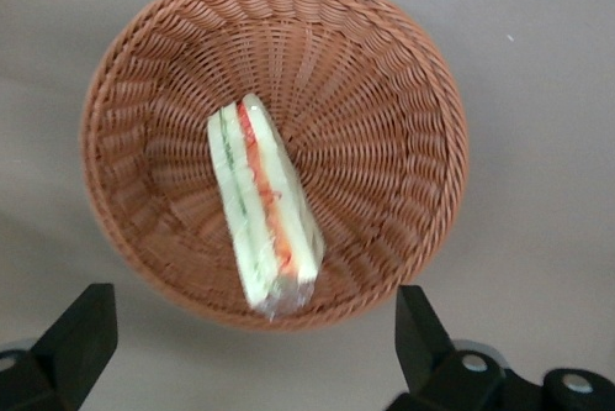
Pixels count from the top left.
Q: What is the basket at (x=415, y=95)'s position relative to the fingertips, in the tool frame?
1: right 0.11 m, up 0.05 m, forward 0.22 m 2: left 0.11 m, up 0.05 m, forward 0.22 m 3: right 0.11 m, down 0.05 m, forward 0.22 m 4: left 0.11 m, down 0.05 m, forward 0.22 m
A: 1
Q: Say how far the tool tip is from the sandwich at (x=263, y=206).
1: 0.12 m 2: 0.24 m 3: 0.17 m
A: 3
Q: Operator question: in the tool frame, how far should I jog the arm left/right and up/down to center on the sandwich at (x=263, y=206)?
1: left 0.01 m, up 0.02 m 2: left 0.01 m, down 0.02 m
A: 2
